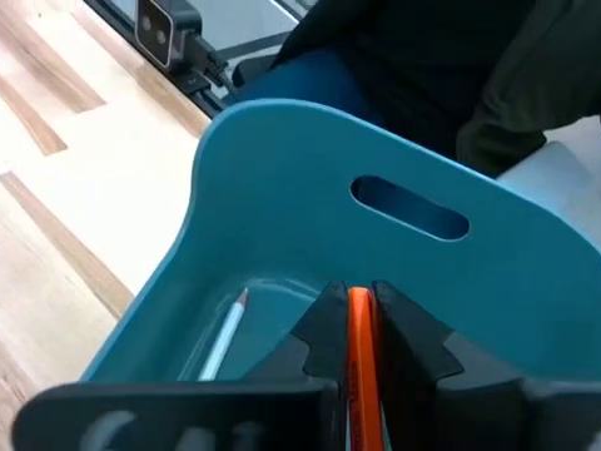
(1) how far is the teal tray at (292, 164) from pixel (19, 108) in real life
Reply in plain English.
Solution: About 21.9 cm.
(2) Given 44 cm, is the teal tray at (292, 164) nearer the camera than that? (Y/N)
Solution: Y
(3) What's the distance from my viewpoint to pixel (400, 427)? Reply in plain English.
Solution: Roughly 7.2 cm from the viewpoint.
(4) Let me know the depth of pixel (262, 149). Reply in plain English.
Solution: I'd say 18.1 cm.
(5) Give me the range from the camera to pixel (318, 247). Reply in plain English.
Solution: That's 23.0 cm.
